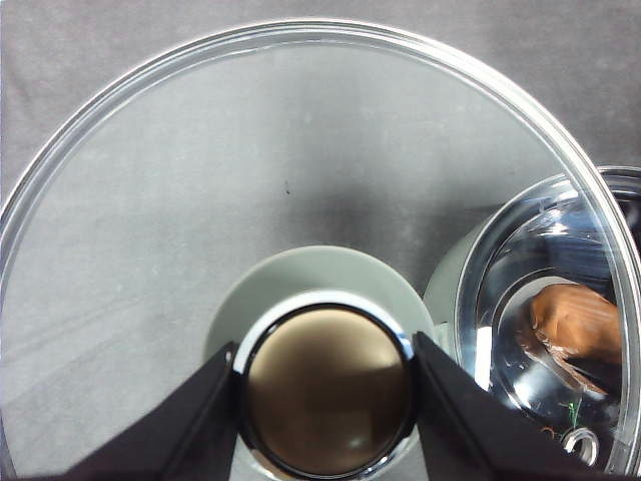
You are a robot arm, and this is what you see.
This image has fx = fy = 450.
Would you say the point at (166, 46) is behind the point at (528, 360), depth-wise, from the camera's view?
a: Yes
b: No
a
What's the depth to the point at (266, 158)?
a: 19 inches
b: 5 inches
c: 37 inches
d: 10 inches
a
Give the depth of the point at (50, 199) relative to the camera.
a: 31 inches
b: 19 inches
b
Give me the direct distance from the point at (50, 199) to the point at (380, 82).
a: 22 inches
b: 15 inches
b
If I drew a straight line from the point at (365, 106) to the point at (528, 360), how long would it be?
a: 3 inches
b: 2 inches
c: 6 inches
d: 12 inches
d
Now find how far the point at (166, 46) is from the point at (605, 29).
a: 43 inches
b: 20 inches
b
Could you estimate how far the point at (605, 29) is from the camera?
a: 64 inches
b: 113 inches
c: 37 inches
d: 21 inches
d
